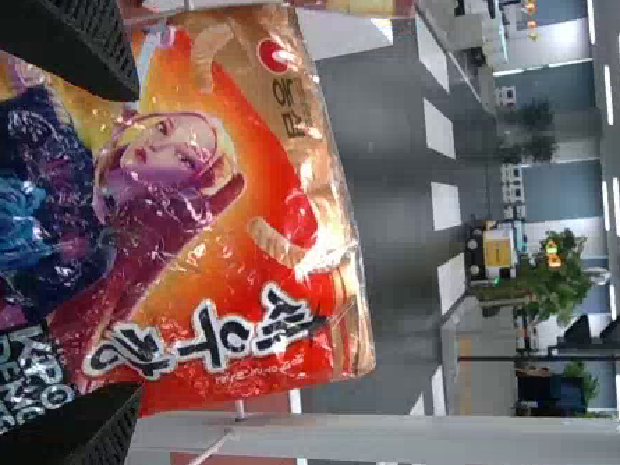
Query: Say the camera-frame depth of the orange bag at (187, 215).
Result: About 8.3 in
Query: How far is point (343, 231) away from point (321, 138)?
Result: About 1.6 in
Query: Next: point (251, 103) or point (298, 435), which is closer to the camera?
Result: Point (251, 103)
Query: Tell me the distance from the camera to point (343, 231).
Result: About 9.5 in
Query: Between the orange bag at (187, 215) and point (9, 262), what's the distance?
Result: About 2.3 in
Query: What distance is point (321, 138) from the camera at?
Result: About 9.4 in
